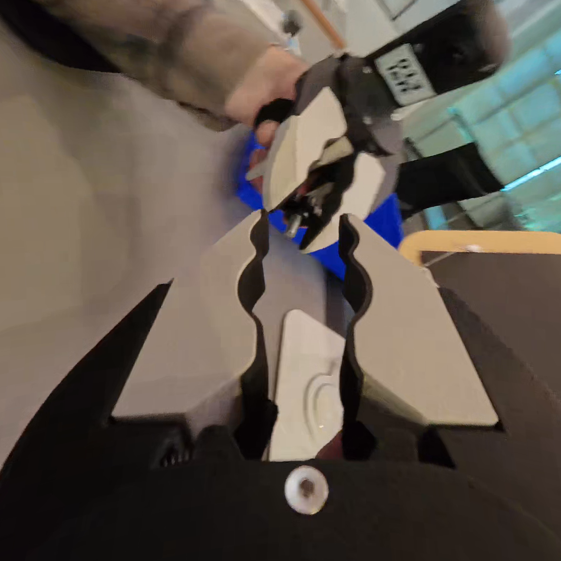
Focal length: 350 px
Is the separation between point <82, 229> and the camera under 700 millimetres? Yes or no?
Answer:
yes
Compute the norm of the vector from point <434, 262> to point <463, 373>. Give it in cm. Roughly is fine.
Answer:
33 centimetres
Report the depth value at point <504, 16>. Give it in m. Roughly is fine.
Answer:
3.97 metres
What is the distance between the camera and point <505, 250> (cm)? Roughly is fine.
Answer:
38 centimetres
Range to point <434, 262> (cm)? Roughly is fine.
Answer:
37 centimetres
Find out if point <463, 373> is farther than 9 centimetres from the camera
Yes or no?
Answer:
no
